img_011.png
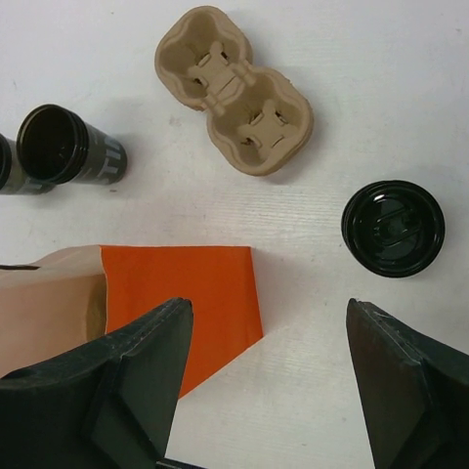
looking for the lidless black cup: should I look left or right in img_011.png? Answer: left
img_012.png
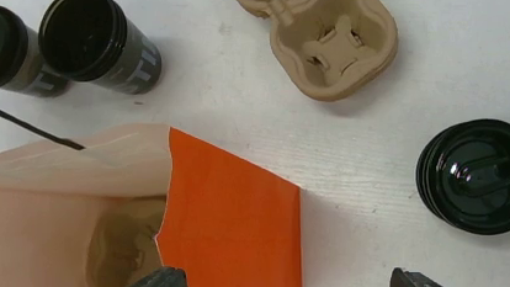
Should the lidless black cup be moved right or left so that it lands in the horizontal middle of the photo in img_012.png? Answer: right
